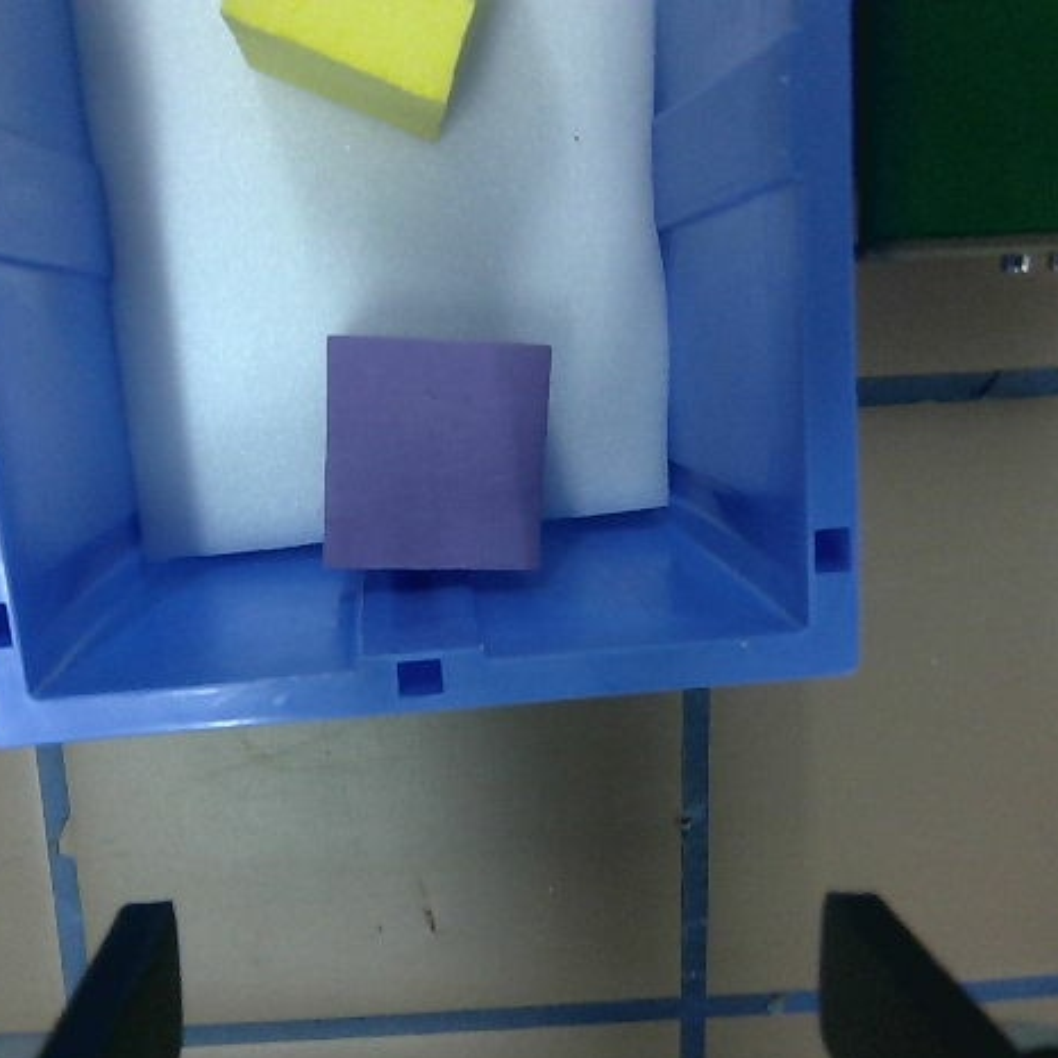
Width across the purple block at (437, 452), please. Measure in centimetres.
5.7 centimetres

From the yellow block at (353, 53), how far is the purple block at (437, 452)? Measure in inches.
4.0 inches

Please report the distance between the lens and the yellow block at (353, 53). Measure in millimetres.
261 millimetres

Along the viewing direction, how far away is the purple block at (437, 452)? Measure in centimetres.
27.8 centimetres

